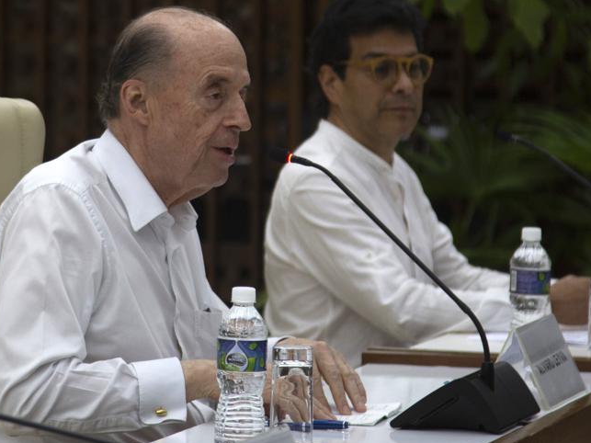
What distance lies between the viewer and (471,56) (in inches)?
427

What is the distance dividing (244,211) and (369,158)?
464 cm

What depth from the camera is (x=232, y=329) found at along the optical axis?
397 centimetres

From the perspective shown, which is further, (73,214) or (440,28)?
(440,28)

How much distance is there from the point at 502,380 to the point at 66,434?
157 cm

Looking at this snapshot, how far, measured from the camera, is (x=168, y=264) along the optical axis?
4.73 m

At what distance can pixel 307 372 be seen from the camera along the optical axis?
3978 mm

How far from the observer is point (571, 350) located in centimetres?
554

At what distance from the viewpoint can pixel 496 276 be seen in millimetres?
7286

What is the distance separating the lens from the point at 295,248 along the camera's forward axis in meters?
6.54

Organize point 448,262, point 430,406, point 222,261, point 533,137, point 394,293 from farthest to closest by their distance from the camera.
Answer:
point 222,261, point 533,137, point 448,262, point 394,293, point 430,406

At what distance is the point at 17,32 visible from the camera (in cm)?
1170

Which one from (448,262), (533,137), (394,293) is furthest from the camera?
(533,137)

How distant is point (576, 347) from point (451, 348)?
246 mm

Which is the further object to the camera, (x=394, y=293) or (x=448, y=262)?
(x=448, y=262)

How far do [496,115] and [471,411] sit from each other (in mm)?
6585

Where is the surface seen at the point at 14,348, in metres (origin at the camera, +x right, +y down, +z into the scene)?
(-0.41, 0.18, 4.11)

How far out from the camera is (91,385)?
412 centimetres

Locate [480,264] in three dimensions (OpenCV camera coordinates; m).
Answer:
(0.63, 0.15, 9.75)

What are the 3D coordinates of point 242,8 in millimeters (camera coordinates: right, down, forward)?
(-212, -844, 11323)

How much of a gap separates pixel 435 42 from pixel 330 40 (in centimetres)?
388

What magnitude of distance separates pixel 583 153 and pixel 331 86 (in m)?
1.99

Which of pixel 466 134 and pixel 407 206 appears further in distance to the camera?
pixel 466 134
